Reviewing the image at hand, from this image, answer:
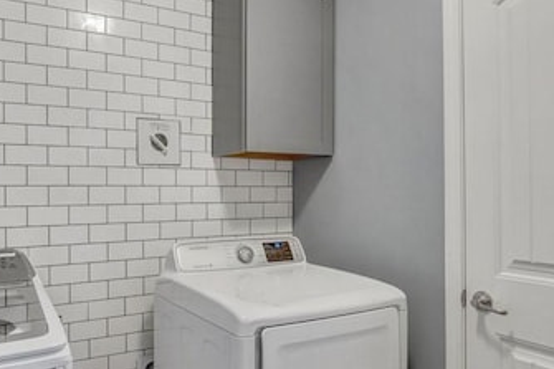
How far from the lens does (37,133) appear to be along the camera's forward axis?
191 centimetres

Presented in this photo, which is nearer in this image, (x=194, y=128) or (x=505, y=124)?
(x=505, y=124)

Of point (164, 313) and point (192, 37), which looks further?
point (192, 37)

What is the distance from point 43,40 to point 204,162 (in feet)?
2.87

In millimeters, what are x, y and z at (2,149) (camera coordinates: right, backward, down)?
(-1087, -1840, -137)

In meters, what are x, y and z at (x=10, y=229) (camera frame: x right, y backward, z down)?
(-1.06, -1.85, 0.18)

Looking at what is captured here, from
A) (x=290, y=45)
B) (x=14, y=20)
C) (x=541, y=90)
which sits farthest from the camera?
(x=290, y=45)

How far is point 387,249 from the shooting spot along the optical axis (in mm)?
2070

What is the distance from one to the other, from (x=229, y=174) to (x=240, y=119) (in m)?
0.37

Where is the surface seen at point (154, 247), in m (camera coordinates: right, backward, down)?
(-0.57, -2.19, 0.29)

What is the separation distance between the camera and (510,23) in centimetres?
165

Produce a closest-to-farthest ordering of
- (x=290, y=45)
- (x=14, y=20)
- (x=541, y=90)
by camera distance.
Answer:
(x=541, y=90), (x=14, y=20), (x=290, y=45)

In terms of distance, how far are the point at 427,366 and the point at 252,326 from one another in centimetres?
83

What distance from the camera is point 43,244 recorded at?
1920mm

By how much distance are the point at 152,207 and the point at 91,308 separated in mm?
511

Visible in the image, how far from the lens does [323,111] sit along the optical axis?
2.35 m

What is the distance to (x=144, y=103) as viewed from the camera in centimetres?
217

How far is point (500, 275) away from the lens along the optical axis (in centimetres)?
167

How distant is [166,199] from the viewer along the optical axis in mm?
2230

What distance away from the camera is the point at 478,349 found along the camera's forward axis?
1.73 meters

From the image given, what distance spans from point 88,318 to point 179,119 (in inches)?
38.4

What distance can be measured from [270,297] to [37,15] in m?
1.45

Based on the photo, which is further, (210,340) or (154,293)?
(154,293)
